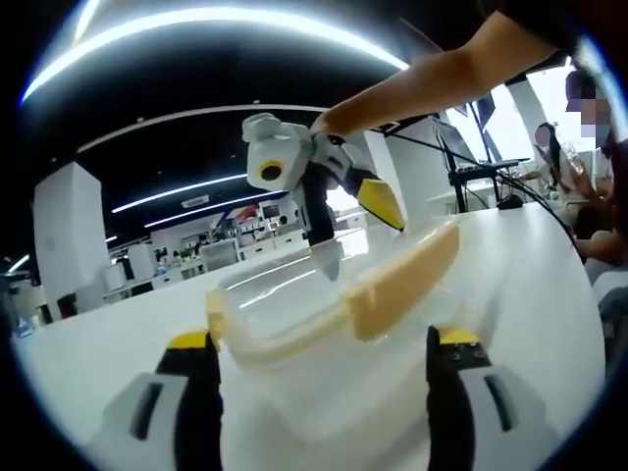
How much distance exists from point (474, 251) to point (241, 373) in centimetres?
33.4

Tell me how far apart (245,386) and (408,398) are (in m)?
0.120

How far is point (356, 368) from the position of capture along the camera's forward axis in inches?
4.84

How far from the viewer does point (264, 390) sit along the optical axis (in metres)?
0.117

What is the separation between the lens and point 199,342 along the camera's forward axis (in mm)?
74

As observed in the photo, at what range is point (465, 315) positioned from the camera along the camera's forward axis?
0.129 meters

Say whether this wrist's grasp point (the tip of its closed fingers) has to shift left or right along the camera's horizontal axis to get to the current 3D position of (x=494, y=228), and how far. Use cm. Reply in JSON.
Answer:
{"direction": "right", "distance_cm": 35.7}

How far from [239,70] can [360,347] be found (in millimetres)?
2606

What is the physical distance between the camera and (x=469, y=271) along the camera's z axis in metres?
0.197

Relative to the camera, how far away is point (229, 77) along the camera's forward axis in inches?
65.98

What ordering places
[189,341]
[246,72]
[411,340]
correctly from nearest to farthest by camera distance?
[189,341], [411,340], [246,72]

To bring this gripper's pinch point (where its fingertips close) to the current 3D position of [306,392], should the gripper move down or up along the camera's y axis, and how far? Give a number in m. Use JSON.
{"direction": "down", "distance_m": 0.056}

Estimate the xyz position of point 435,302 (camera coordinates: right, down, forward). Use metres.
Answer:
(0.115, 0.067, 0.172)

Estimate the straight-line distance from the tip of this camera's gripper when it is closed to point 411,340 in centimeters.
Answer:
8.1

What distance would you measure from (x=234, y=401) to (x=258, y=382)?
0.092 ft

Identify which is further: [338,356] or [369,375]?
[338,356]

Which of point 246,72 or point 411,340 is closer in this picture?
point 411,340

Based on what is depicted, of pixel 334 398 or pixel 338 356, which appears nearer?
pixel 334 398

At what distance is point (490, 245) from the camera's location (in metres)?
0.237

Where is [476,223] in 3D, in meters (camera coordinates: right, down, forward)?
(0.389, -0.027, 0.396)

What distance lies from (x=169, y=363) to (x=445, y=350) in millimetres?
117

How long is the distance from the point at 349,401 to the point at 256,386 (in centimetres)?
7.6

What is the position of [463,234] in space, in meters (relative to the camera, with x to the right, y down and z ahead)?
(0.306, -0.001, 0.356)

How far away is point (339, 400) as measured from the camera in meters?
0.095

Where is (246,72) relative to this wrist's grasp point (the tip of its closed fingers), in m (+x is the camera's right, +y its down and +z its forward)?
(-0.813, -1.911, 1.593)

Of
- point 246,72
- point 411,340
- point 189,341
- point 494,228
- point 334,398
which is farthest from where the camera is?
point 246,72

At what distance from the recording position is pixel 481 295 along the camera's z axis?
0.142m
